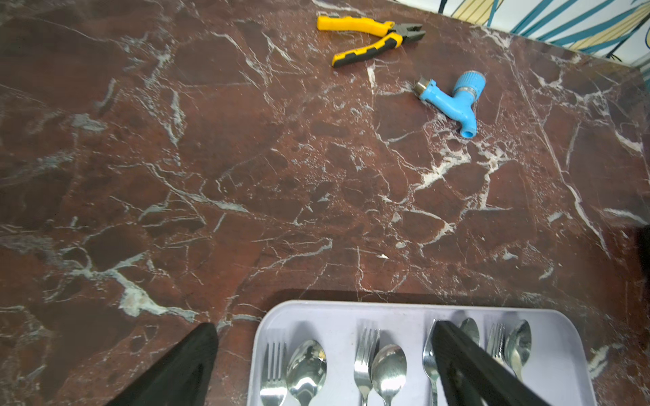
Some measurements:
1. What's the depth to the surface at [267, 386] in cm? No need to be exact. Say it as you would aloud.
twenty centimetres
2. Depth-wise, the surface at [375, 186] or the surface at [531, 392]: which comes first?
the surface at [531, 392]
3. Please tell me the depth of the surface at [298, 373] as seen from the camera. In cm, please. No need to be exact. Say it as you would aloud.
twenty centimetres
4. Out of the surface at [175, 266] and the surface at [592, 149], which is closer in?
the surface at [175, 266]
